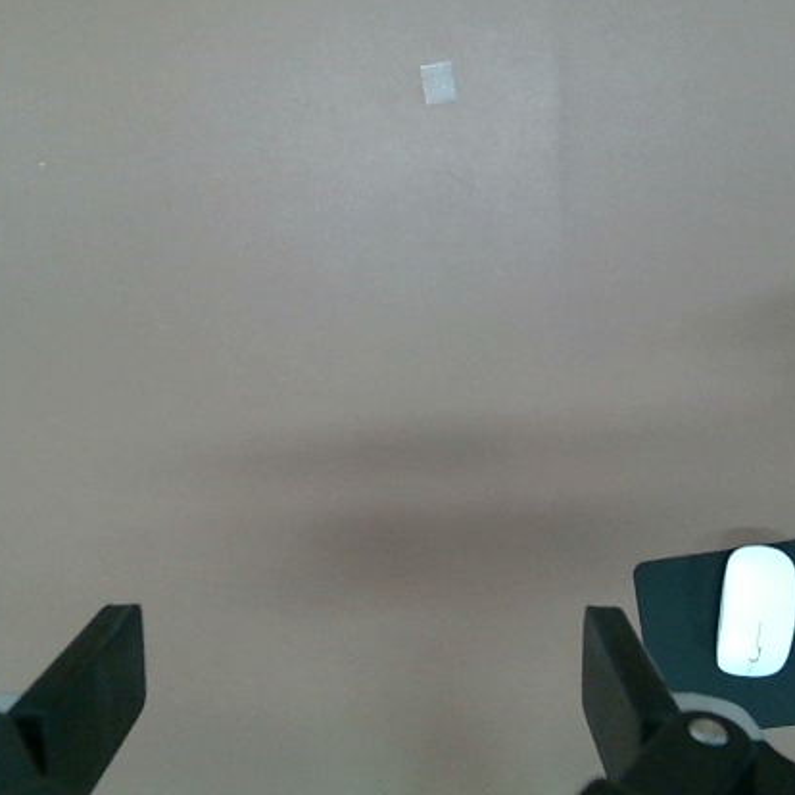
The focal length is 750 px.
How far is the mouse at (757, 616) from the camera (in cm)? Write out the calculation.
Actual size ≈ 11.2 cm
Endpoints: (752, 677), (764, 545)
Size in pixels = √((764 - 752)² + (677 - 545)²) = 133 px
Distance from the camera = focal length × actual size / size in pixels = 750 × 11.2 / 133 = 63.2 cm
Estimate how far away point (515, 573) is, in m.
0.622
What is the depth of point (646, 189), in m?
0.577
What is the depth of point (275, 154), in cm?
59.0
